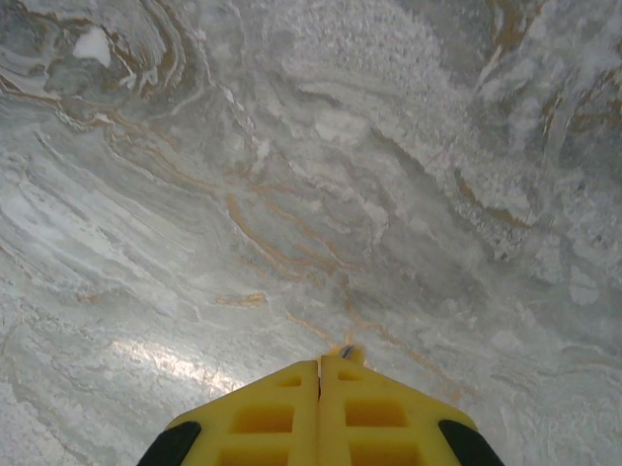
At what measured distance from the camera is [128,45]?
0.192 metres

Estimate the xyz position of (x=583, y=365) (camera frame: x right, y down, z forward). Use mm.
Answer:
(115, 56, 160)

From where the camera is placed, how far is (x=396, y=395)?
0.234ft

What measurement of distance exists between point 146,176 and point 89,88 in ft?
0.183

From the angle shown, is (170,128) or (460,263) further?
(170,128)

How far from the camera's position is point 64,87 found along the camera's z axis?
7.76 inches

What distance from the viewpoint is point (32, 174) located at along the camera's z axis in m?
0.199

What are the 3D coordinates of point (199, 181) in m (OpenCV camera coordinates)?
(-0.053, -0.025, 0.186)

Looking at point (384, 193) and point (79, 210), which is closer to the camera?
point (384, 193)

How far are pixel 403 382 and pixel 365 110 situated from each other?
12.4cm

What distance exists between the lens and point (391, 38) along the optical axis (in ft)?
0.571

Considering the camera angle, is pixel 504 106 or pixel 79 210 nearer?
pixel 504 106

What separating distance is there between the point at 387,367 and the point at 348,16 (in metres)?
0.161

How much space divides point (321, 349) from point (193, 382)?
6.5 cm

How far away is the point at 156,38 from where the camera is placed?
190 millimetres

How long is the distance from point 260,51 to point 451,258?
13.0 centimetres

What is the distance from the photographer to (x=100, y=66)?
7.66 inches

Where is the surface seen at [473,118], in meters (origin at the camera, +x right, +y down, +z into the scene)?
(0.071, -0.050, 0.168)

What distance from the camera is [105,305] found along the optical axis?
0.629 feet

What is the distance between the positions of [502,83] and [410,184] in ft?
0.193

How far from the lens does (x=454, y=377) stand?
0.167 metres
